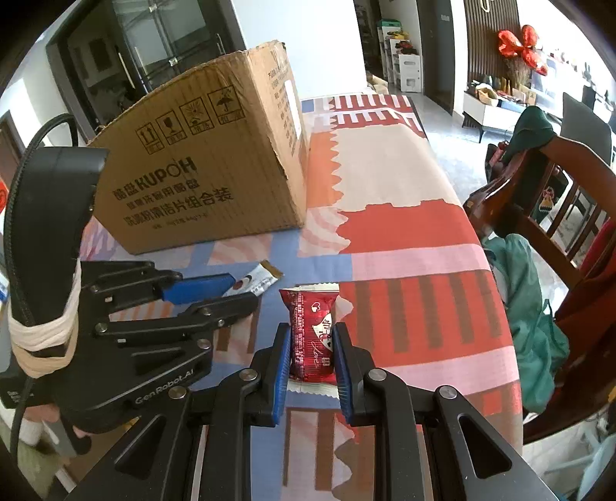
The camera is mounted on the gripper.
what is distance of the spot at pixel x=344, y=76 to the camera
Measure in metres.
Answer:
around 0.969 m
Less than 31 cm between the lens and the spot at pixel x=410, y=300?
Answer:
yes
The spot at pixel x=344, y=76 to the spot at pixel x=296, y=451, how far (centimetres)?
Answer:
around 142.8 cm
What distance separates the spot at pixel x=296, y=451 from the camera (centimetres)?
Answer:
around 10.6 cm
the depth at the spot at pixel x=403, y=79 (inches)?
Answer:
around 90.9 in
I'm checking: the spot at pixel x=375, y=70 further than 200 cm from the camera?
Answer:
yes
